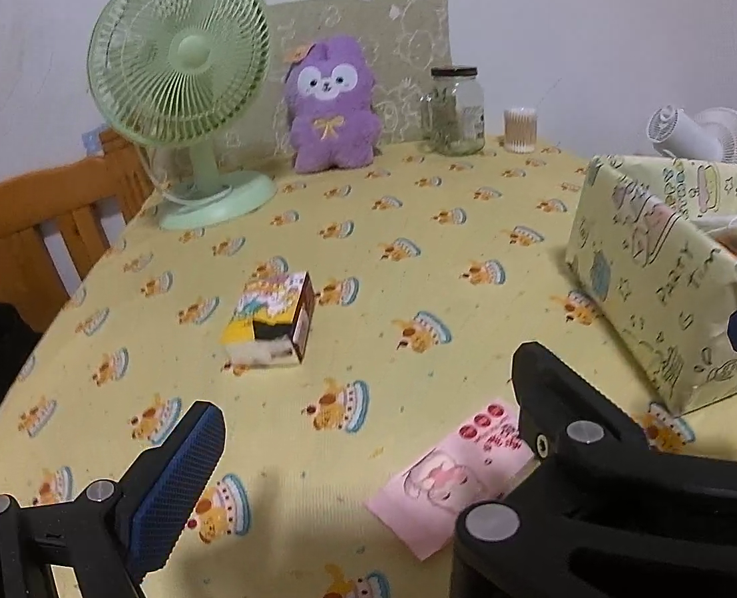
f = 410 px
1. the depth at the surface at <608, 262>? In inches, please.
9.1
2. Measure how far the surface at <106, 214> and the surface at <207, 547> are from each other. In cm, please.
71.8
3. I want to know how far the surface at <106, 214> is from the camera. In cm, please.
66.1
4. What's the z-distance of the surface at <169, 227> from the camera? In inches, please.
19.2
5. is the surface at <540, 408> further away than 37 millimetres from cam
Yes.
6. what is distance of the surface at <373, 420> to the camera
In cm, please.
21.4
